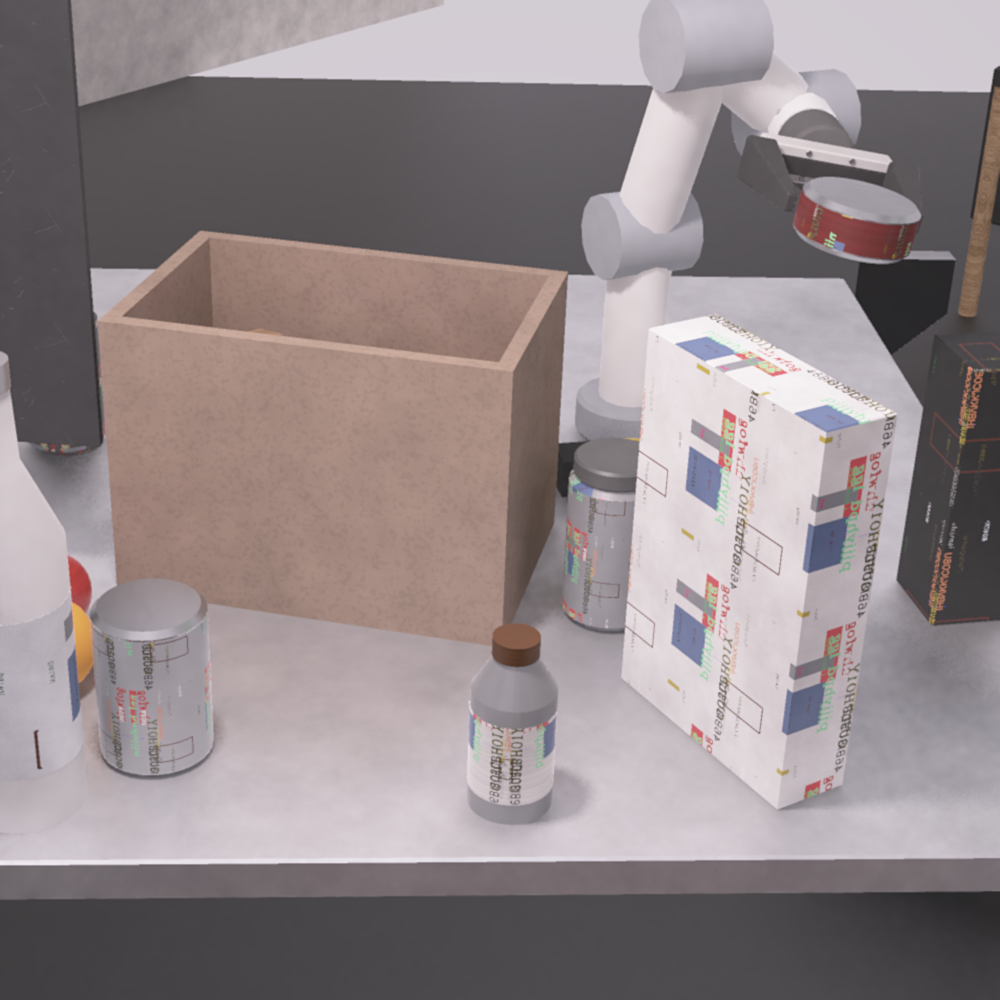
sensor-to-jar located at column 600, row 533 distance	1.32 metres
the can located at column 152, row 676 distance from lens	1.14 metres
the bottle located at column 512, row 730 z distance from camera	1.12 metres
